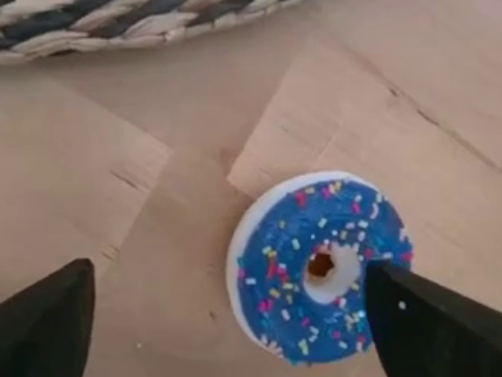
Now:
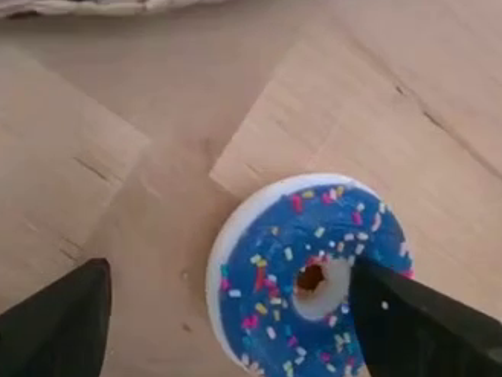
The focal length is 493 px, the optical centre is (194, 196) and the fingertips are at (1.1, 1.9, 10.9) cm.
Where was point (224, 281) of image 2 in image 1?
[241, 271]
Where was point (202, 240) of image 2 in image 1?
[221, 236]
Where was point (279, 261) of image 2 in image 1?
[288, 251]
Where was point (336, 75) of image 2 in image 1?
[335, 84]
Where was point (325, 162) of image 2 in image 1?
[329, 161]
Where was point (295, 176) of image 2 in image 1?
[301, 175]
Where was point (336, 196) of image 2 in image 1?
[335, 190]
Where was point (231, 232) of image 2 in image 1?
[245, 228]
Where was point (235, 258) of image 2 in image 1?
[250, 250]
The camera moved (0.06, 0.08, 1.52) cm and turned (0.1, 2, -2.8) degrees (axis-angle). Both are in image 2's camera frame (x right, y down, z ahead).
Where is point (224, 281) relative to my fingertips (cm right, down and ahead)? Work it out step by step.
Match in image 1: (241, 271)
Lens distortion: small
With the camera's turn undone = (241, 271) rotated by (-0.1, -2, 2.8) degrees = (220, 273)
Shift in y = 273 − 281 = -8 px, too small to triangulate
Depth by eye ≈ 10.3 cm
Right of the camera = (x − centre x) × depth / focal length = (224 − 194) × 10.3 / 493 = 0.6 cm
Down from the camera = (y − centre y) × depth / focal length = (281 − 196) × 10.3 / 493 = 1.8 cm
From the fingertips = (right, down, depth) − fingertips = (0.6, 1.8, 10.3) − (1.1, 1.9, 10.9) = (-0.5, -0.1, -0.6) cm
If I closed now, would that point be between the fingertips? yes
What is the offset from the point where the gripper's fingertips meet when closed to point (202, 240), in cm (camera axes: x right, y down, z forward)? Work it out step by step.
Match in image 1: (221, 236)
Lens distortion: small
With the camera's turn undone = (221, 236) rotated by (-0.1, -2, 2.8) degrees = (202, 238)
Shift in y = 238 − 240 = -2 px, too small to triangulate
Depth by eye ≈ 11.5 cm
Right of the camera = (x − centre x) × depth / focal length = (202 − 194) × 11.5 / 493 = 0.2 cm
Down from the camera = (y − centre y) × depth / focal length = (240 − 196) × 11.5 / 493 = 1.0 cm
From the fingertips = (right, down, depth) − fingertips = (0.2, 1.0, 11.5) − (1.1, 1.9, 10.9) = (-0.9, -0.9, 0.6) cm
If I closed now, would that point be between the fingertips? maybe
